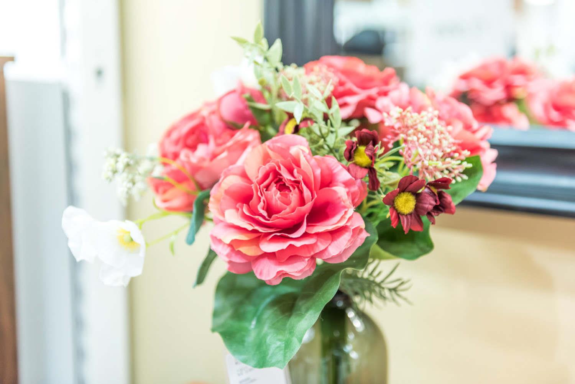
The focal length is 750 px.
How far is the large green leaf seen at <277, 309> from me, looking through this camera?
0.506 m
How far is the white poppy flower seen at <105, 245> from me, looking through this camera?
0.491 m
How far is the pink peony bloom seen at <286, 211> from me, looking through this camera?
0.453 m
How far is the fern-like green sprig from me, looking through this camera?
0.541 m
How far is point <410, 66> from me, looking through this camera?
0.649 m
